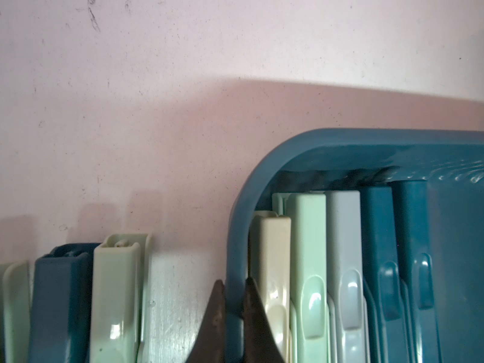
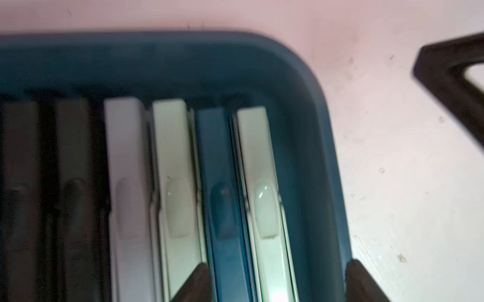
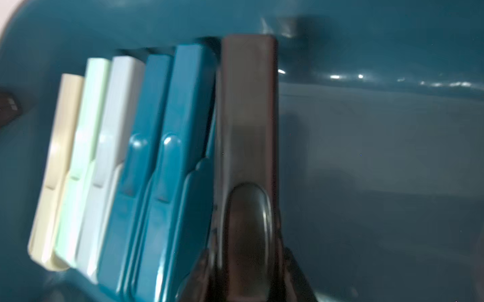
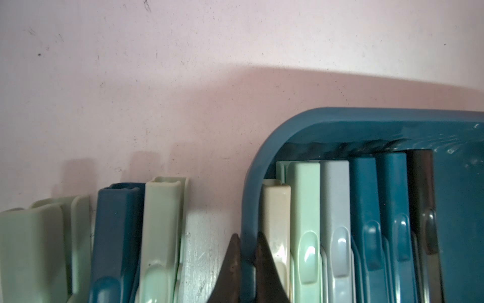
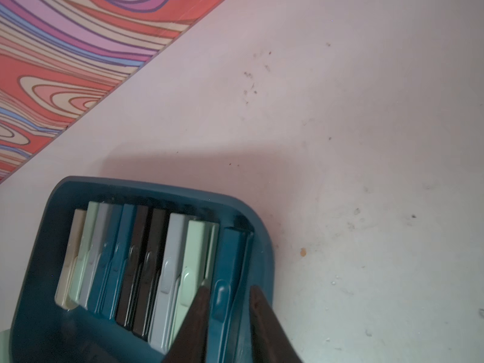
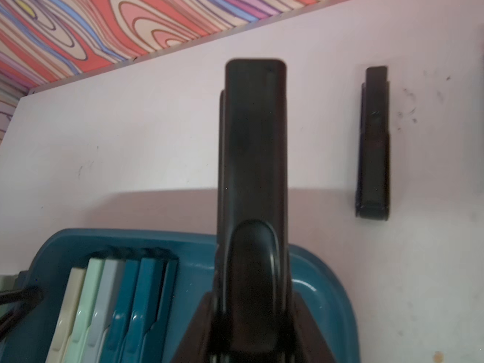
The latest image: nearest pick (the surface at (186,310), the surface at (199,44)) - the surface at (186,310)
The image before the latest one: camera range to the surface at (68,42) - 13.2 inches
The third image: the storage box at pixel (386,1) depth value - 2.9 inches
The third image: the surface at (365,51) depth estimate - 4.0 inches
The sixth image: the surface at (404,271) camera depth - 8.4 inches
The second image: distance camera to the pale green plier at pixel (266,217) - 6.9 inches
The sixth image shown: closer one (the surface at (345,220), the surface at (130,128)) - the surface at (345,220)
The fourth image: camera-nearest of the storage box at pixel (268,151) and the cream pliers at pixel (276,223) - the storage box
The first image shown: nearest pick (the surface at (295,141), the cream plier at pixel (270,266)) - the surface at (295,141)
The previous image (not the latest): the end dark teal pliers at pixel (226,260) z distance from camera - 8.3 inches
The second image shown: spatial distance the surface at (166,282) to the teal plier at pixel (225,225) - 1.8 inches
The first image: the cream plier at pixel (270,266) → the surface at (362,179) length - 3.8 inches
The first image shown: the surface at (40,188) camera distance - 4.6 inches
